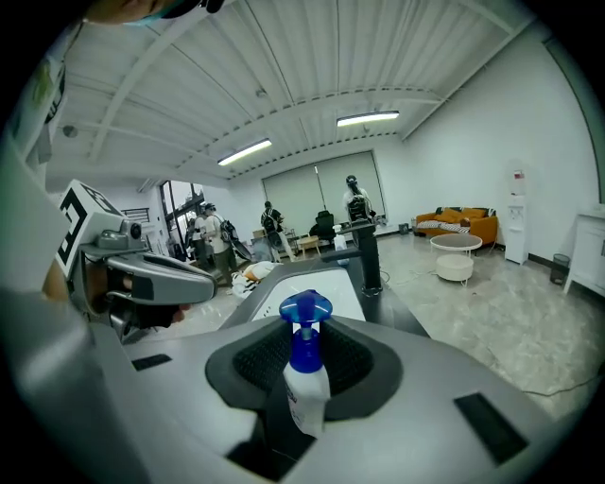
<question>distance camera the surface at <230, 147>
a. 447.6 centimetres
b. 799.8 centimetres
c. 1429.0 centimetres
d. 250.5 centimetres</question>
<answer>d.</answer>
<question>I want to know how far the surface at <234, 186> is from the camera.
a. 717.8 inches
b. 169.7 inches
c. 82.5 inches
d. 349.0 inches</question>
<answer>b.</answer>
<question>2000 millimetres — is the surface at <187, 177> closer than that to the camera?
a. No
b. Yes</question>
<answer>a.</answer>
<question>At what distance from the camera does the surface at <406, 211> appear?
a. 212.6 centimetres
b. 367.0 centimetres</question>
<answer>b.</answer>
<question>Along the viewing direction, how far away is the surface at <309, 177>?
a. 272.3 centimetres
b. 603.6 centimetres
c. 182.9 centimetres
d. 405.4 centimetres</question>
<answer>d.</answer>
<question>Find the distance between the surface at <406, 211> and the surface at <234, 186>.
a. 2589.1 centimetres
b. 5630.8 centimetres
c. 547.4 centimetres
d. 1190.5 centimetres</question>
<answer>c.</answer>
